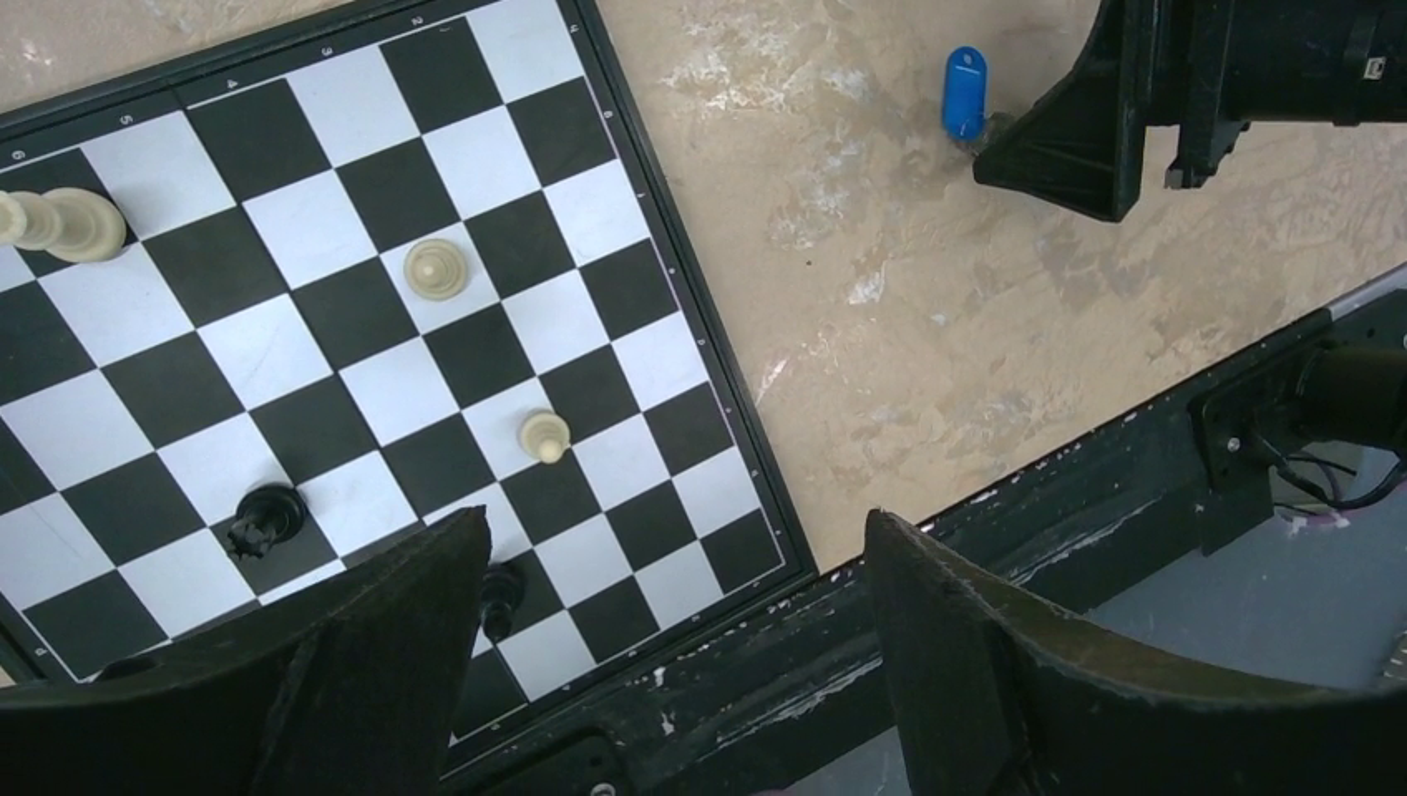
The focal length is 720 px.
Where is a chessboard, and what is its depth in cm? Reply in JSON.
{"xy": [231, 360], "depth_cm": 27.7}
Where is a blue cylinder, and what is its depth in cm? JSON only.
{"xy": [964, 78], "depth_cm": 36.0}
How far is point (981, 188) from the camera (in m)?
0.386
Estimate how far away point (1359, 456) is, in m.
0.502
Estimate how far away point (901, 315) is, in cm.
38.6
